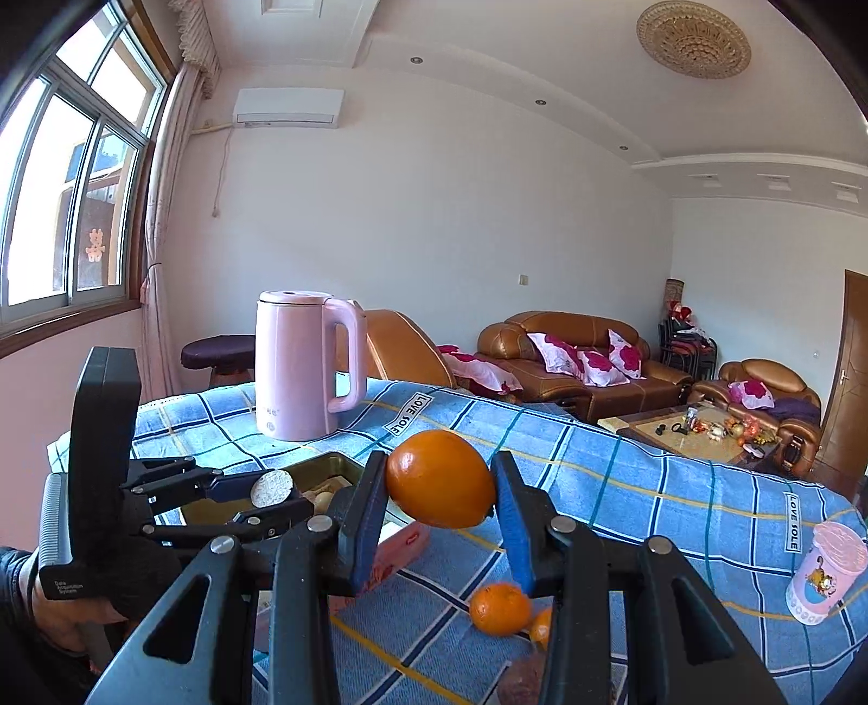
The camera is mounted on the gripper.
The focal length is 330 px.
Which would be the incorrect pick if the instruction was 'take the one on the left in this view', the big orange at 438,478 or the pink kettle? The big orange
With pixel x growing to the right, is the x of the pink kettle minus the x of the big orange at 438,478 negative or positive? Negative
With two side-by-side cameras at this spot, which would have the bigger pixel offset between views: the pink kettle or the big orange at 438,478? The big orange
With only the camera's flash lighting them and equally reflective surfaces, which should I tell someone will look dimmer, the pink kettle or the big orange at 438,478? The pink kettle
